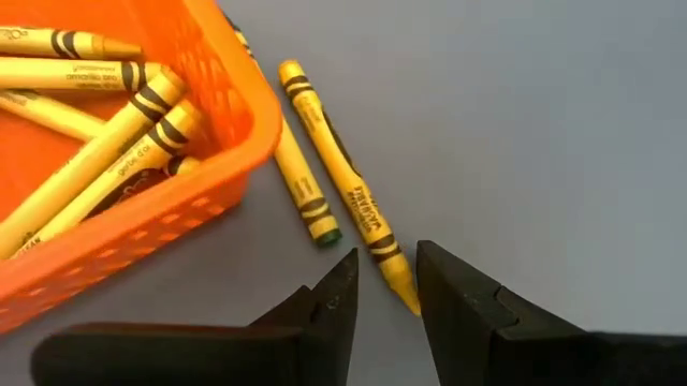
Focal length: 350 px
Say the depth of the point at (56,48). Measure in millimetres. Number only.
108
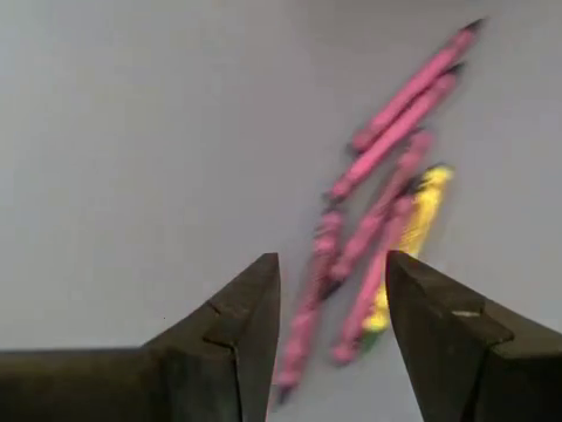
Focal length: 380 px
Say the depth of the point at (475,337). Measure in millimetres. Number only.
63
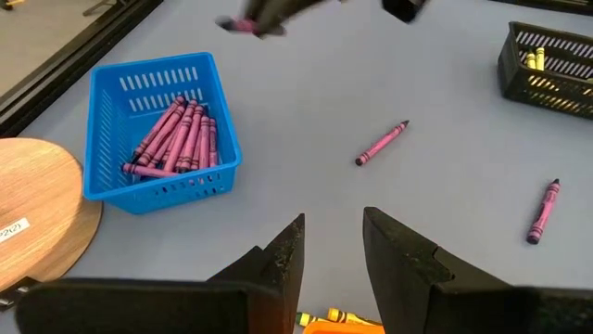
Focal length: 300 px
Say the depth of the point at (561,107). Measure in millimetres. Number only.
370
